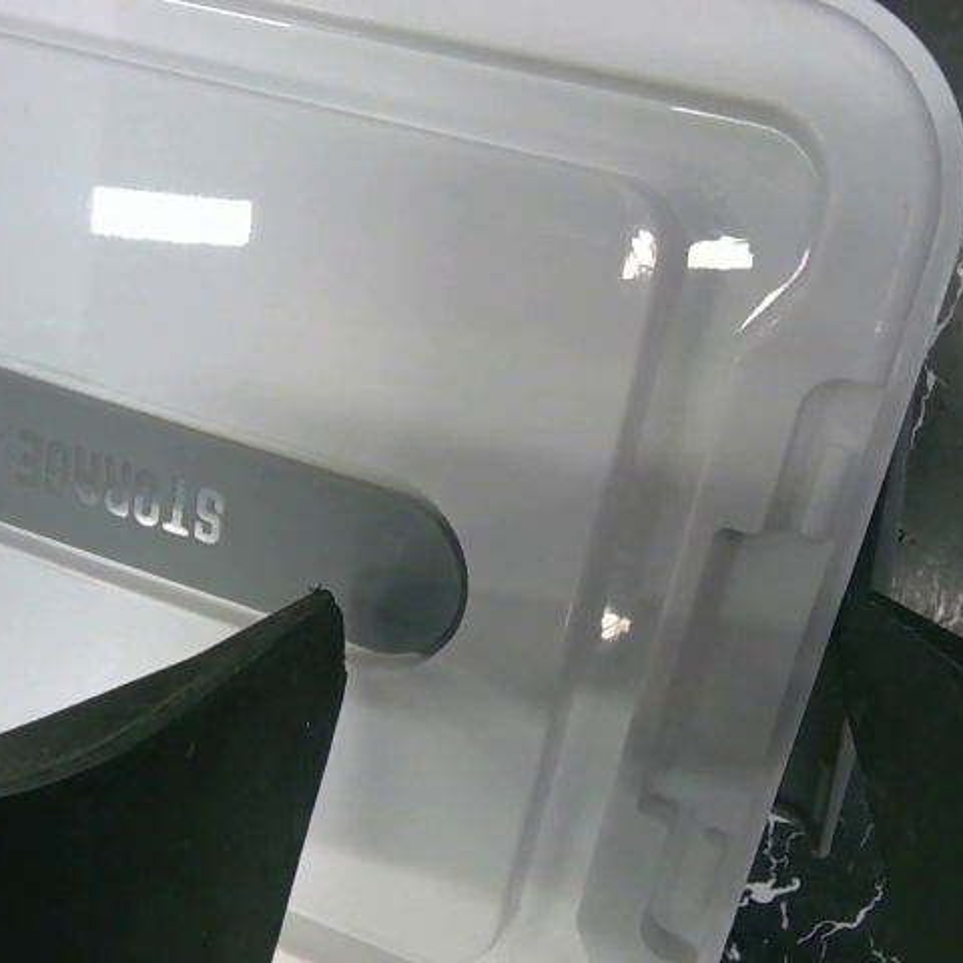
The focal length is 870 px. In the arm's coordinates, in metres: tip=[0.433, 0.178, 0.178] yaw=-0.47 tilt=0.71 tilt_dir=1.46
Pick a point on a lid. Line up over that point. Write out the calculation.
Lid: at (398, 299)
Spot straight below the gripper: (570, 581)
Gap right in the image ≈ -0.031 m
Gap up in the image ≈ 0.049 m
Image right, in the arm's axes = (cos(yaw), sin(yaw)) = (cos(-0.47), sin(-0.47)) = (0.892, -0.453)
Image up, in the arm's axes = (-sin(yaw), cos(yaw)) = (0.453, 0.892)
Move = gap right · image right + gap up · image up = -0.031 · (0.892, -0.453) + 0.049 · (0.453, 0.892) = (-0.005, 0.058) m
Target = tip + move = (0.433, 0.178) + (-0.005, 0.058) = (0.428, 0.236) m
Distance to move = √((-0.005)² + 0.058²) = 0.058 m
Already lined up (within 0.02 m)? 0.058 ≥ 0.02, so no
